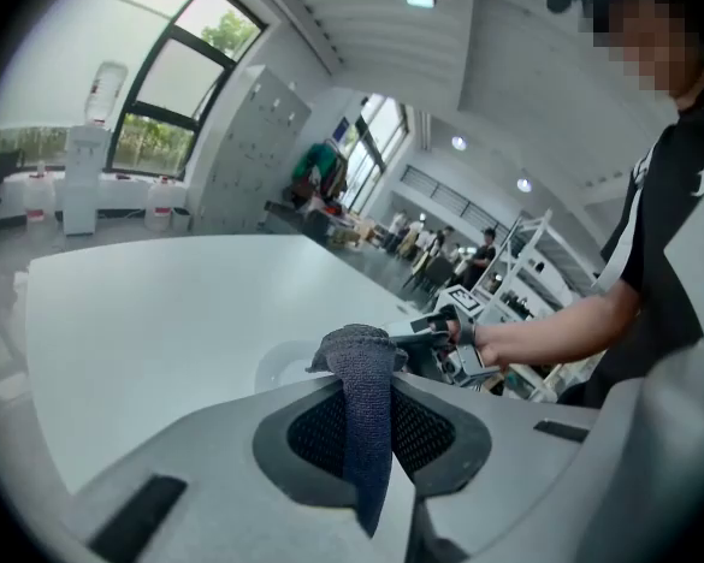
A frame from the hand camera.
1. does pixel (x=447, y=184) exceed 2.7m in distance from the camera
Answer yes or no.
yes
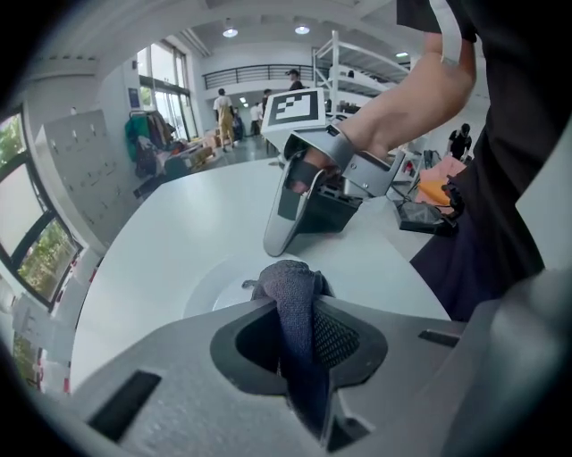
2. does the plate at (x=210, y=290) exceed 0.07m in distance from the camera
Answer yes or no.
yes
